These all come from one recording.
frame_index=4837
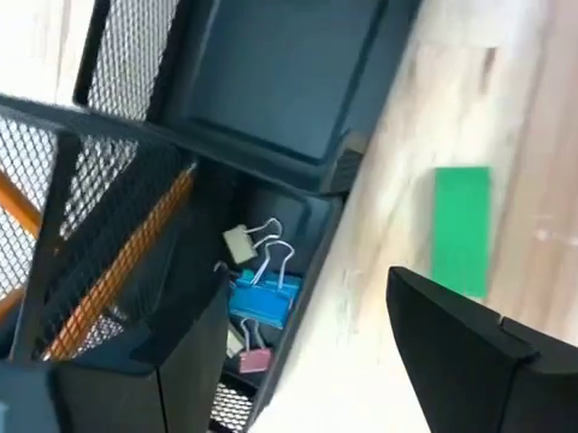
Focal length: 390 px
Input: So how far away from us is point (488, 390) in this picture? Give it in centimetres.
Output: 6.4
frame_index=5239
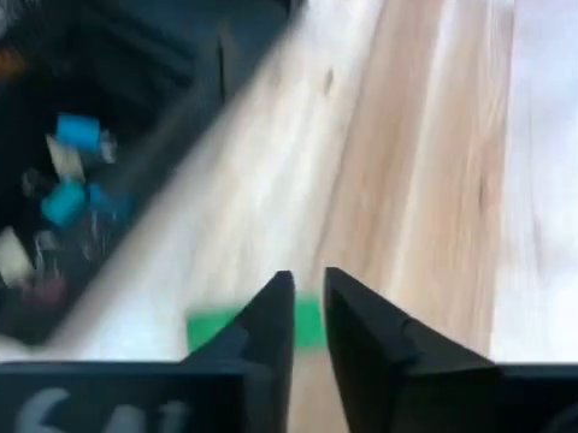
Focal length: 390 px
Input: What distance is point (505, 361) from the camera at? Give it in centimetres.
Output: 15.6
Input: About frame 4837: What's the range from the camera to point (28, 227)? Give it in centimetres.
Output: 13.1
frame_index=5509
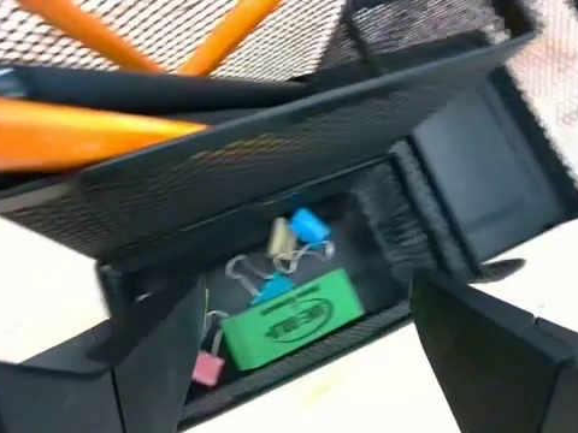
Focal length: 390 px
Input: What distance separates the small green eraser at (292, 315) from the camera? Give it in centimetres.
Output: 14.1
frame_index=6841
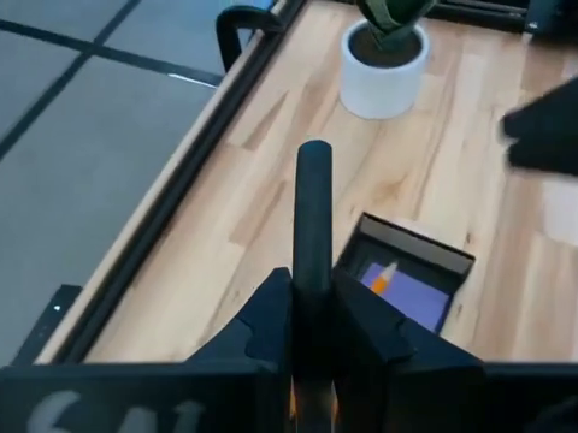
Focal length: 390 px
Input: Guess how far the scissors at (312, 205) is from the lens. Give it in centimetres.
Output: 9.9
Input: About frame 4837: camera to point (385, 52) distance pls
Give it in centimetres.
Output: 15.4
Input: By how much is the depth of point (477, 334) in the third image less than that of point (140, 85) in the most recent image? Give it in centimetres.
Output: 167.9
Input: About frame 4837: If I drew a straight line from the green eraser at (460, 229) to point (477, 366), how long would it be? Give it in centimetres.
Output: 9.0
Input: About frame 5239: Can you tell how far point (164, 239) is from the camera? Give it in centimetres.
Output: 15.3
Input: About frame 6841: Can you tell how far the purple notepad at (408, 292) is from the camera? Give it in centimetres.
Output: 36.4
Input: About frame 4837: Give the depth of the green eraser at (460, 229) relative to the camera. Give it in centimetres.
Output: 14.8
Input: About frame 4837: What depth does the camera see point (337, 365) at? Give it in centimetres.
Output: 17.1
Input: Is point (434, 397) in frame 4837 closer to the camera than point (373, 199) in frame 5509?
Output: yes
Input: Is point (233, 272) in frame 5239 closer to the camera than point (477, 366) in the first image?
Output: no
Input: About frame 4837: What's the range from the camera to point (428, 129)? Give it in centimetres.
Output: 15.4
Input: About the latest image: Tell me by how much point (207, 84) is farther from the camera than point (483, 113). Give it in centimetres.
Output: 125.7
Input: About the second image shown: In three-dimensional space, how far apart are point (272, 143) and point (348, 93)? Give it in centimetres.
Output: 5.1
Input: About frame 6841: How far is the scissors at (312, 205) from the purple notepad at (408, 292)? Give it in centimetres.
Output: 29.4
